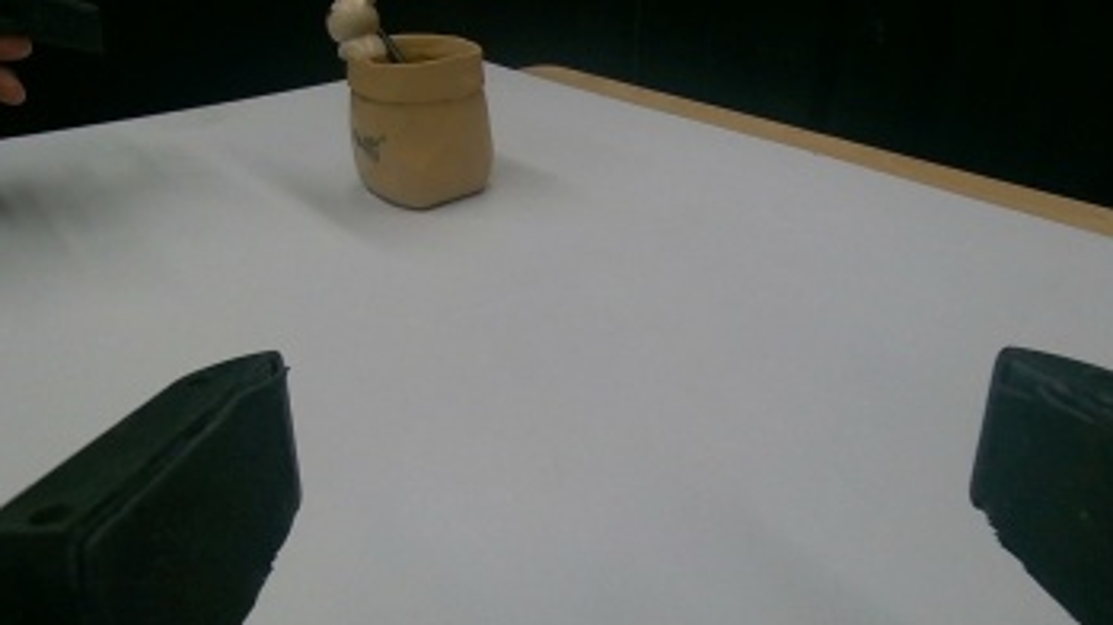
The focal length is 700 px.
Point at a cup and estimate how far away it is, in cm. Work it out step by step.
Pixel: (419, 97)
Opposite edges: (351, 130), (487, 113)
Apparent span = sqrt((487 - 351)**2 + (130 - 113)**2) = 137 px
Real span ~ 7.4 cm
Depth = focal length * real span / apparent span = 700 * 7.4 / 137 = 37.8 cm
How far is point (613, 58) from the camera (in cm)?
158.5
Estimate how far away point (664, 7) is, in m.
1.53
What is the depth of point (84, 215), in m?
0.38
